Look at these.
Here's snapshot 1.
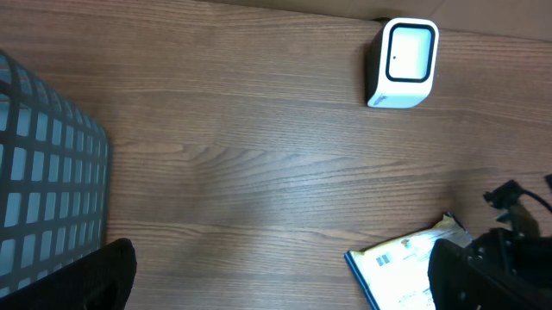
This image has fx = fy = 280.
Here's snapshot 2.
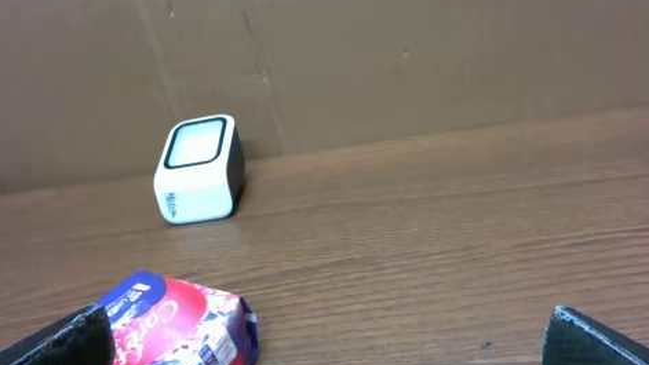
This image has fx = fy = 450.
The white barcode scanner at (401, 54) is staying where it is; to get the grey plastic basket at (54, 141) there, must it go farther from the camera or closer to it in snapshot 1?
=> Farther.
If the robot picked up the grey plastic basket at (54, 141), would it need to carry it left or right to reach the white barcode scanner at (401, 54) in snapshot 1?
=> Right.
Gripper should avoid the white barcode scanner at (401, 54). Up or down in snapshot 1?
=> Down.
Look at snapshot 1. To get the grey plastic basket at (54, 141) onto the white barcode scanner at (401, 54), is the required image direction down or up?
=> Up.
